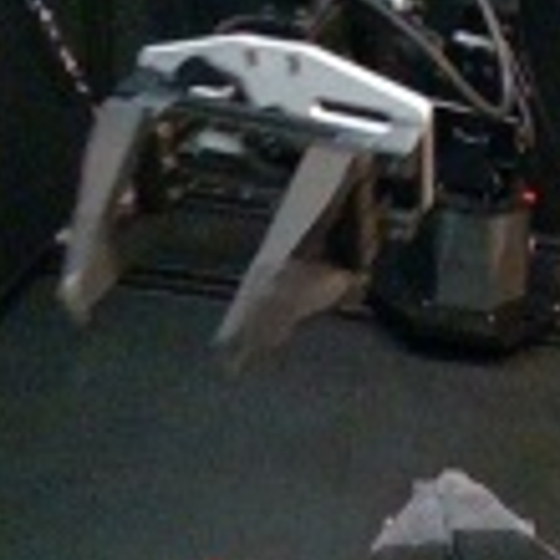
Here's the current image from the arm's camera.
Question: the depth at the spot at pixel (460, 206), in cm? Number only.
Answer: 67.3

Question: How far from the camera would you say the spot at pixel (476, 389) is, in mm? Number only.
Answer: 627

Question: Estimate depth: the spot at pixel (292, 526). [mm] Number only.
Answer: 509

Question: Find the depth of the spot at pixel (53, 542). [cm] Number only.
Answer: 50.8

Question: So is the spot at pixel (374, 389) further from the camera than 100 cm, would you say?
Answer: No.

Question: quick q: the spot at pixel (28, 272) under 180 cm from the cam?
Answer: Yes.

